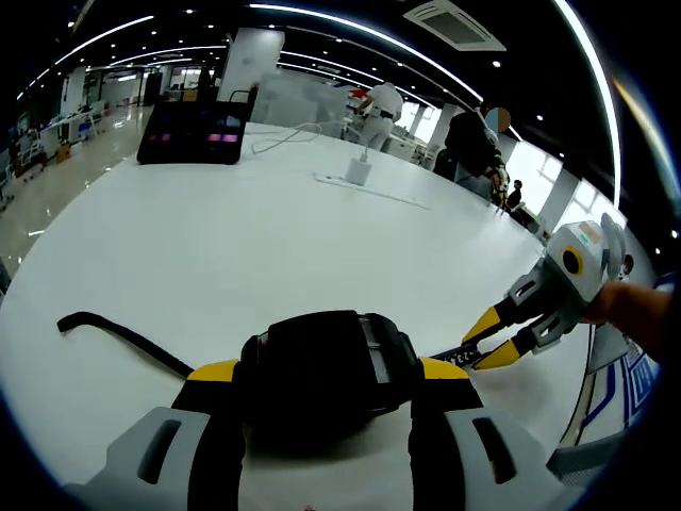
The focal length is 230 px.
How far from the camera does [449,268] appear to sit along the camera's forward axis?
0.34m

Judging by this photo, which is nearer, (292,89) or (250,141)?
(250,141)

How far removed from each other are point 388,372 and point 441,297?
224 mm

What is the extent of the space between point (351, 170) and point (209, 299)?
1.302 ft

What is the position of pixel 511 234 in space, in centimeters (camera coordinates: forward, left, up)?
(80.1, -81.4, 11.4)

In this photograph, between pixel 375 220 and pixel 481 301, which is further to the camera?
pixel 375 220

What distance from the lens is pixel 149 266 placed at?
16.4cm

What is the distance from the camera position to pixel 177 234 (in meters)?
0.21

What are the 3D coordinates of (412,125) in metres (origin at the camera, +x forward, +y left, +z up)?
(5.188, -2.142, 3.737)

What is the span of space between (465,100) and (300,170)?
18.919ft

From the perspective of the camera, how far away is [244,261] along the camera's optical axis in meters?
0.21

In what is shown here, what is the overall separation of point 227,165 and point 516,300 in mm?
506

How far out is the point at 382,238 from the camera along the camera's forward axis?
1.095 ft

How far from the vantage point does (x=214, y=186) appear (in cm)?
30.9

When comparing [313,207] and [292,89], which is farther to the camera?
[292,89]

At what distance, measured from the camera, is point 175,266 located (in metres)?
0.18

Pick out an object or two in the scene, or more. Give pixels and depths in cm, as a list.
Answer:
- black tape measure case (325, 367): 7.5 cm

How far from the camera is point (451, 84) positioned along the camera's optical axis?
11.204 feet
